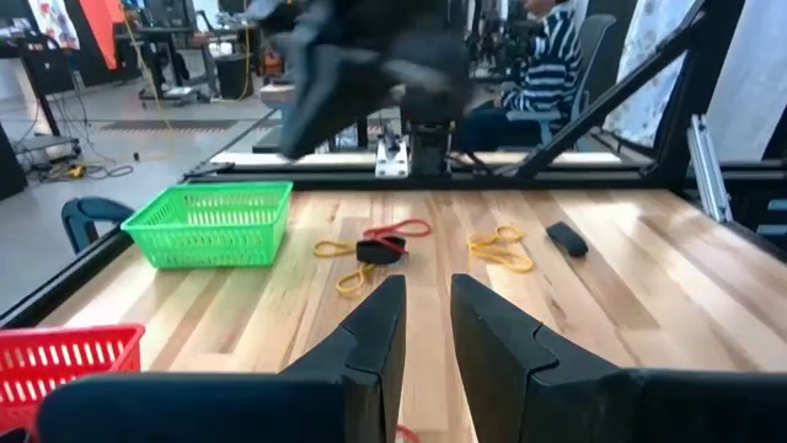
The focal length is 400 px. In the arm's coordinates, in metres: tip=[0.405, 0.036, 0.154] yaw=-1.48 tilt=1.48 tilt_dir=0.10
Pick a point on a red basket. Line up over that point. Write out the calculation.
Red basket: pixel (47, 356)
Spot straight below the gripper: below the picture
Error right in the picture ~ -0.242 m
Error up in the picture ~ 0.104 m
Picture right, in the arm's axes = (cos(yaw), sin(yaw)) = (cos(-1.48), sin(-1.48)) = (0.091, -0.996)
Picture up, in the arm's axes = (-sin(yaw), cos(yaw)) = (0.996, 0.091)
Move = error right * picture right + error up * picture up = -0.242 * (0.091, -0.996) + 0.104 * (0.996, 0.091) = (0.082, 0.250) m
Target = tip + move = (0.405, 0.036) + (0.082, 0.250) = (0.487, 0.286) m
Distance to move = sqrt(0.082**2 + 0.250**2) = 0.263 m
Lined up before the move (within 0.02 m)? 0.263 >= 0.02, so no
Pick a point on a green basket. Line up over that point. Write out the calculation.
Green basket: pixel (234, 214)
Spot straight below the gripper: below the picture
Error right in the picture ~ -0.216 m
Error up in the picture ~ 0.358 m
Picture right, in the arm's axes = (cos(yaw), sin(yaw)) = (cos(-1.48), sin(-1.48)) = (0.091, -0.996)
Picture up, in the arm's axes = (-sin(yaw), cos(yaw)) = (0.996, 0.091)
Move = error right * picture right + error up * picture up = -0.216 * (0.091, -0.996) + 0.358 * (0.996, 0.091) = (0.337, 0.248) m
Target = tip + move = (0.405, 0.036) + (0.337, 0.248) = (0.742, 0.284) m
Distance to move = sqrt(0.337**2 + 0.248**2) = 0.418 m
Lined up before the move (within 0.02 m)? 0.418 >= 0.02, so no
